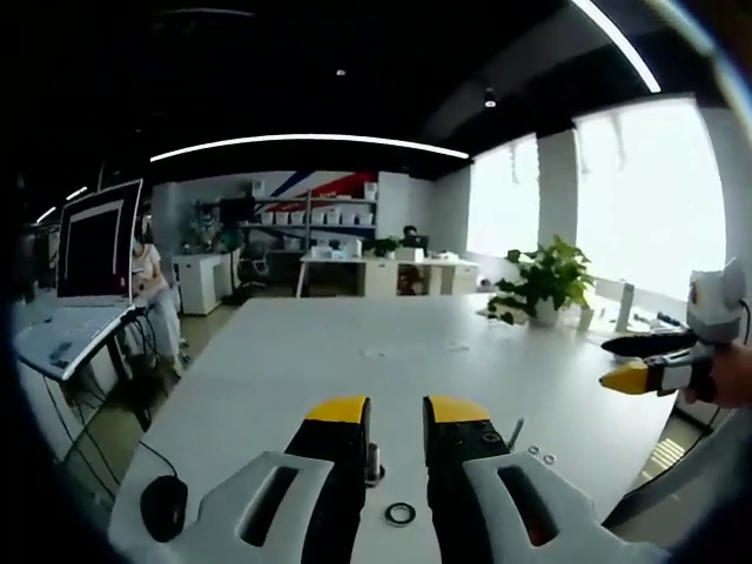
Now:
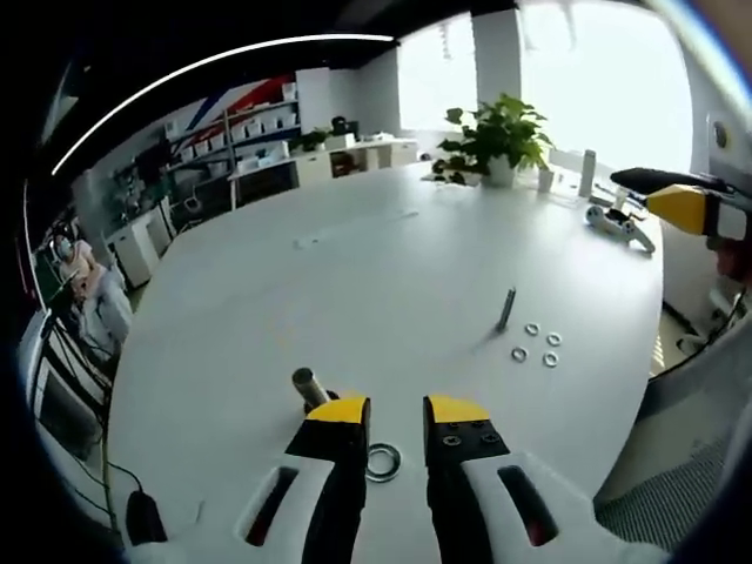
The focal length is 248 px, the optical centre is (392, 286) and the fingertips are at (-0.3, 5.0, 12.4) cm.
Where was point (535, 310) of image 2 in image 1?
[540, 436]
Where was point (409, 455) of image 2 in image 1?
[422, 513]
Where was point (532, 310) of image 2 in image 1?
[538, 436]
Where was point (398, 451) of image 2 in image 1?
[414, 508]
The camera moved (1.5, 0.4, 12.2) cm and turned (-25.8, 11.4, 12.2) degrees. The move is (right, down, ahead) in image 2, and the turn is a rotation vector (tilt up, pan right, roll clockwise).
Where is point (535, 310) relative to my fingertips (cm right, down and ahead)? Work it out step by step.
Same point in image 1: (540, 436)
Lens distortion: too large to triangulate
Depth ≈ 29.0 cm
Right of the camera ≈ 18.9 cm
Down from the camera ≈ 3.2 cm
From the fingertips = (right, down, depth) − fingertips = (18.9, 3.2, 29.0) − (-0.3, 5.0, 12.4) = (19.2, -1.8, 16.6) cm
Would the fingertips close on that exact spot? no
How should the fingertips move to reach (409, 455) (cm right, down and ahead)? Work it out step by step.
Same point in image 1: (422, 513)
Lens distortion: too large to triangulate
Depth ≈ 16.9 cm
Right of the camera ≈ 1.4 cm
Down from the camera ≈ 13.8 cm
From the fingertips = (right, down, depth) − fingertips = (1.4, 13.8, 16.9) − (-0.3, 5.0, 12.4) = (1.7, 8.8, 4.5) cm
Would the fingertips close on that exact spot? no
